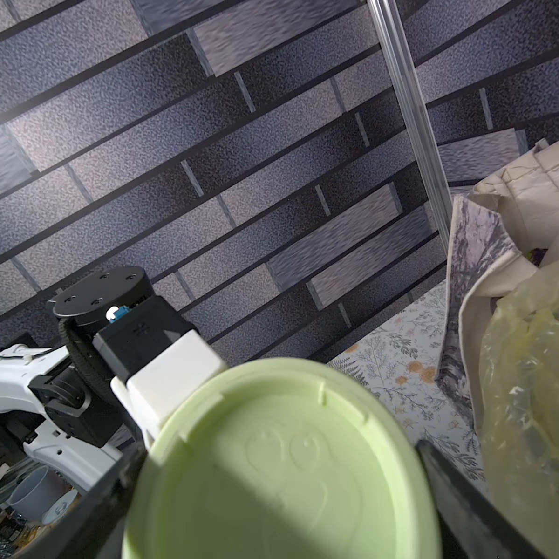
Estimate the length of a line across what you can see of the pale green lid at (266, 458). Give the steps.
Actual size ~ 7.2 cm
Opposite edges: (147, 458), (418, 458)
Size in pixels = 418 - 147 = 271 px
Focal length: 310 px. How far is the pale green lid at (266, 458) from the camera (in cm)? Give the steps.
Distance from the camera = focal length * actual size / size in pixels = 310 * 7.2 / 271 = 8.2 cm
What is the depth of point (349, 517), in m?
0.080
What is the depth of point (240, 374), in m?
0.094
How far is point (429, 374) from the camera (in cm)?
58.5
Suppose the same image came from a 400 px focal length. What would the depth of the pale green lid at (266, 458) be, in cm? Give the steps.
Distance from the camera = focal length * actual size / size in pixels = 400 * 7.2 / 271 = 10.6 cm
